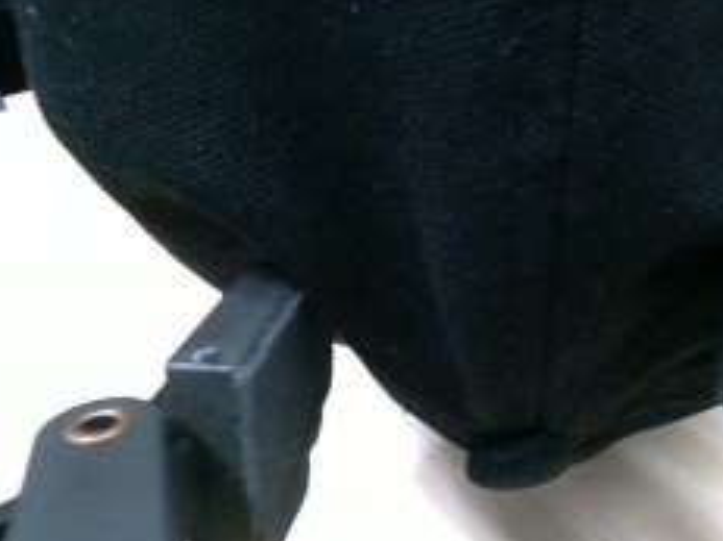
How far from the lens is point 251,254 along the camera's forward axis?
92 millimetres

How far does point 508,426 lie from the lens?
11.5 centimetres

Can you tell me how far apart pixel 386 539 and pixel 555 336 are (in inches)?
5.24

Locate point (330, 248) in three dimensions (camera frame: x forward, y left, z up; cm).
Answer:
(8.4, 0.4, 0.3)

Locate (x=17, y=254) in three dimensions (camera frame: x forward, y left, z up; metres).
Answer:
(0.374, 0.173, 0.009)

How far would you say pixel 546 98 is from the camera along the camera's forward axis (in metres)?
0.06

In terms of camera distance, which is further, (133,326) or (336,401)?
(133,326)

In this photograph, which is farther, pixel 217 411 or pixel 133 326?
pixel 133 326

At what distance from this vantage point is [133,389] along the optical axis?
27.2 cm

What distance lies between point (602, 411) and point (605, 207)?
0.05 meters

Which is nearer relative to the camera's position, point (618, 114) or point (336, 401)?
point (618, 114)

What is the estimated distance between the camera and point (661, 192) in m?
0.09

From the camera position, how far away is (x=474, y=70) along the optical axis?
0.06 meters

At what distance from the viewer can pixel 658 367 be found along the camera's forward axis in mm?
104

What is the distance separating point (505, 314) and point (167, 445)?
0.05 meters

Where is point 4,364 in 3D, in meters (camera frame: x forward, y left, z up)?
(0.300, 0.142, -0.037)

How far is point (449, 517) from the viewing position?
200mm

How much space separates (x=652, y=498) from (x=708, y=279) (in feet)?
0.42

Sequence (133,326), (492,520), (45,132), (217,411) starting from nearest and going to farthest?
(217,411) → (492,520) → (133,326) → (45,132)

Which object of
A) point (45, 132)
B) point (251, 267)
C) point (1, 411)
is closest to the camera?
point (251, 267)

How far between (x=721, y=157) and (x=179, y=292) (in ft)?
0.91

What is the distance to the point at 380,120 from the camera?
71mm

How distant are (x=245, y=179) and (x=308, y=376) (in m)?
0.03
